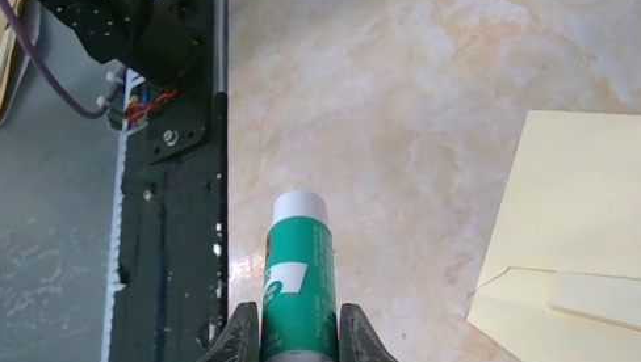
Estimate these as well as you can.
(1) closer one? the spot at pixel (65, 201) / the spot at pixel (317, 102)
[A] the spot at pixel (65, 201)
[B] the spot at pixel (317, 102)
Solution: B
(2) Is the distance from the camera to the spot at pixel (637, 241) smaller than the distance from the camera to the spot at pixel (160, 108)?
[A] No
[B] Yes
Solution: B
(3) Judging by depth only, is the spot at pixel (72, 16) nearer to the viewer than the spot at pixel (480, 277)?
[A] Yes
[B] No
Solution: B
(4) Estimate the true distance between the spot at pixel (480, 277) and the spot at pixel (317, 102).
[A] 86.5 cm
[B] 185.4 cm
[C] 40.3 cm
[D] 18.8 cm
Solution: D
